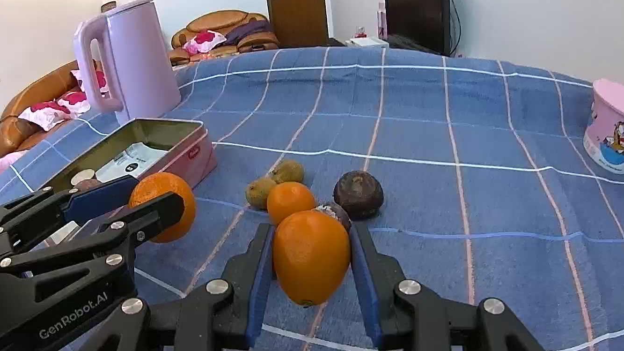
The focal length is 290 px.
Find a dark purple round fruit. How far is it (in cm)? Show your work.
Pixel: (357, 193)
Endpoints: (341, 176), (377, 212)
Apparent size = √((377 − 341)² + (212 − 176)²) = 51 px
Physical size ≈ 3.9 cm
Depth = focal length × physical size ÷ apparent size = 290 × 3.9 ÷ 51 = 22.2 cm
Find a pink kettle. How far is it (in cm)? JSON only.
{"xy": [138, 72], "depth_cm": 41.1}
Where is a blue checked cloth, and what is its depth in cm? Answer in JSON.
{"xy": [497, 203], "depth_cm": 19.8}
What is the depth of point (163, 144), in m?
0.34
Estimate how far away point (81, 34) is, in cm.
30.6
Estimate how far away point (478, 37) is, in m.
1.26
